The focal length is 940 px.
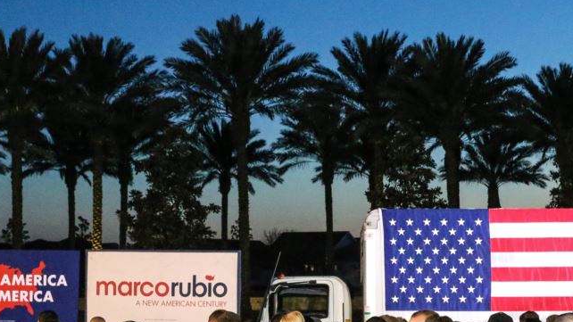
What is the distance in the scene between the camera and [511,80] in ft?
108

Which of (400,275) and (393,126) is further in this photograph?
(393,126)

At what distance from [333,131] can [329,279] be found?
22851 mm

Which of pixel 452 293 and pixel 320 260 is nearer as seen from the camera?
pixel 452 293

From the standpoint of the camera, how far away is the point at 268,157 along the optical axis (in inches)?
1651

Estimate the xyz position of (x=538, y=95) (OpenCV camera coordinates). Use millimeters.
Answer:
(9487, -2444, 35945)

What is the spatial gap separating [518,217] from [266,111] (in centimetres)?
1961

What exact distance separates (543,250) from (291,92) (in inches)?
765

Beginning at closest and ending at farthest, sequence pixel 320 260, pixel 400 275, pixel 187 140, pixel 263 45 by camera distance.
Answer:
pixel 400 275, pixel 263 45, pixel 187 140, pixel 320 260

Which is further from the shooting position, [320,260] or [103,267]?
[320,260]

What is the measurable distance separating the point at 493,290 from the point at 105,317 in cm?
641

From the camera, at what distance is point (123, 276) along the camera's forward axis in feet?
51.9

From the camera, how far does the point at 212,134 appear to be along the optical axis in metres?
44.7

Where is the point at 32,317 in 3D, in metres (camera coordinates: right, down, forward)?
(-4.32, 2.66, 15.73)

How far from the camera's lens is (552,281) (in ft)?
46.5

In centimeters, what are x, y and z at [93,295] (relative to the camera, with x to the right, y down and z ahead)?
(-331, 230, 1587)

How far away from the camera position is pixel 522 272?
14.2 meters

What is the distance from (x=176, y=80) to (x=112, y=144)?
5681 millimetres

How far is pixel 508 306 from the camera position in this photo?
14.0 m

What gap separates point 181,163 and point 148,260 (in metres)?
23.7

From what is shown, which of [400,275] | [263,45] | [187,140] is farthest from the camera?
[187,140]

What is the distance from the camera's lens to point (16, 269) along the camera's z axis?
15800 mm

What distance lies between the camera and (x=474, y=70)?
32.6 meters
